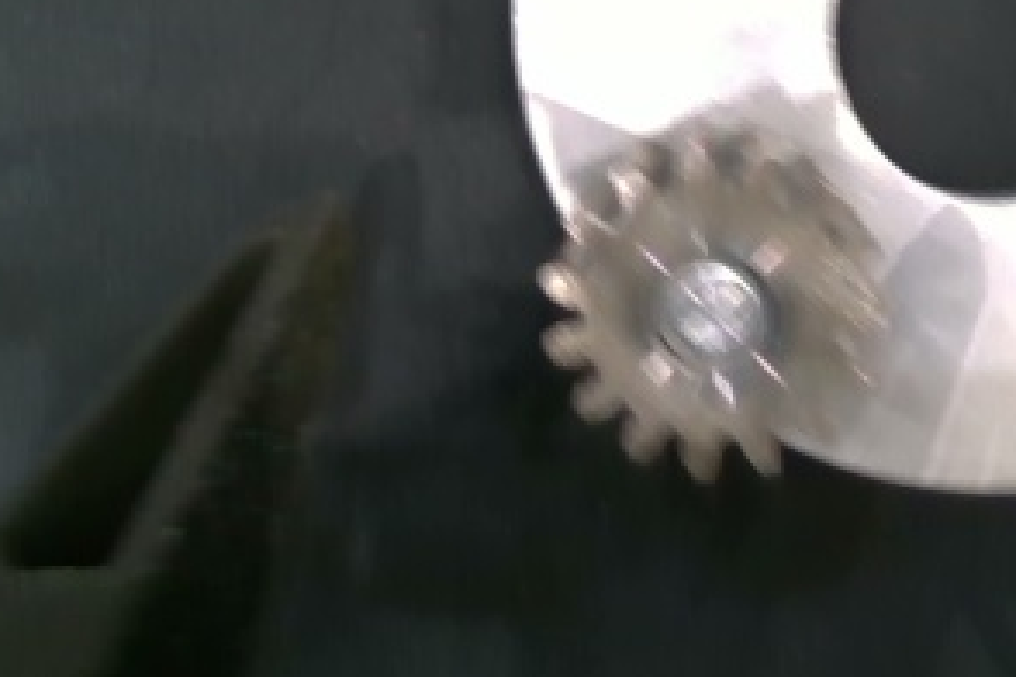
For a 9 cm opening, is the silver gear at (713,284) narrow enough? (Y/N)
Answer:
Y
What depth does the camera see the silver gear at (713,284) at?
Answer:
147 mm
